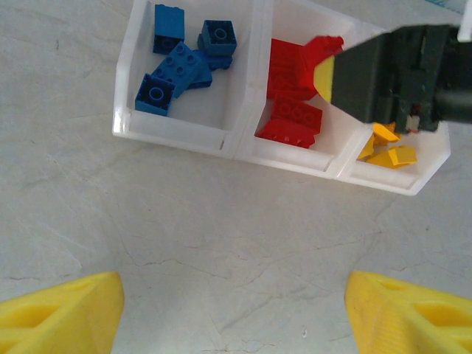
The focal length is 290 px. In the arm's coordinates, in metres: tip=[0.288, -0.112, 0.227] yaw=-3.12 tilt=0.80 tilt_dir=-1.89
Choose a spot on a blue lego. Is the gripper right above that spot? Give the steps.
Blue lego: at (169, 18)
Going straight down, the gripper lands at: (163, 272)
Error right in the image ~ -0.014 m, after correcting for the viewing angle (in raw pixels, the point is right of the landing spot)
Error up in the image ~ 0.260 m
Image right, in the arm's axes = (cos(yaw), sin(yaw)) = (cos(-3.12), sin(-3.12)) = (-1.000, -0.022)
Image up, in the arm's axes = (-sin(yaw), cos(yaw)) = (0.022, -1.000)
Move = error right * image right + error up * image up = -0.014 * (-1.000, -0.022) + 0.260 * (0.022, -1.000) = (0.020, -0.260) m
Target = tip + move = (0.288, -0.112) + (0.020, -0.260) = (0.308, -0.372) m
Length of the move = sqrt(0.020**2 + (-0.260)**2) = 0.261 m
Lined up (within 0.02 m)? 0.261 >= 0.02, so no
